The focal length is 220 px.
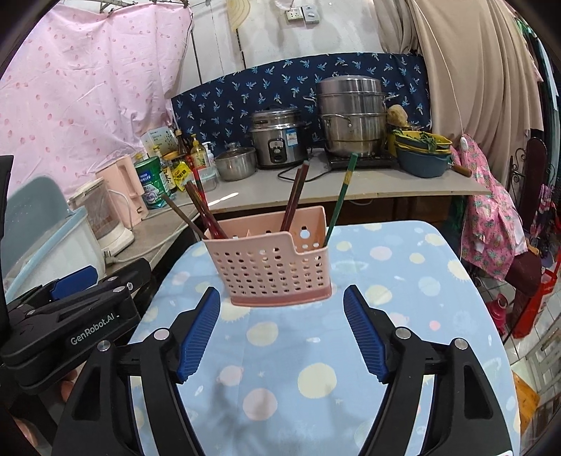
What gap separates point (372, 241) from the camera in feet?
1.522

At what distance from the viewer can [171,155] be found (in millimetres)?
993

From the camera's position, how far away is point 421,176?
2.165 feet

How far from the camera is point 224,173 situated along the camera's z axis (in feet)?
2.899

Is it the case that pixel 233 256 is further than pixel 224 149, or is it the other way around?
pixel 224 149

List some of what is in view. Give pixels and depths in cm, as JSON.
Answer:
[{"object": "blue dotted cloth", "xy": [315, 350], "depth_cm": 28.1}, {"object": "pink perforated utensil holder", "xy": [277, 265], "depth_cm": 32.1}]

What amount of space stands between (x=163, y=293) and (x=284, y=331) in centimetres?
30.2

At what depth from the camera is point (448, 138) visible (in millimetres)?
801

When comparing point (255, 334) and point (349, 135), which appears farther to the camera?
point (349, 135)

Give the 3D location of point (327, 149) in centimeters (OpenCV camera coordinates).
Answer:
(19.2, -36.4, 86.0)

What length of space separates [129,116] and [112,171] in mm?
446

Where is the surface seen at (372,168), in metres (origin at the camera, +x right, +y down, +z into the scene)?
(0.358, -0.264, 0.775)

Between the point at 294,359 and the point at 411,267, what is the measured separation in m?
0.279

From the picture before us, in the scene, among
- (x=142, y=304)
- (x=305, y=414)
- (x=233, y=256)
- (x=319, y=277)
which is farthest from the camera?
(x=142, y=304)

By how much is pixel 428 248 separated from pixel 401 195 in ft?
0.805

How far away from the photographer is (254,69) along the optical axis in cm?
87.7

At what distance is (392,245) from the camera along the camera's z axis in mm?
437

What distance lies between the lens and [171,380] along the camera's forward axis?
53 mm
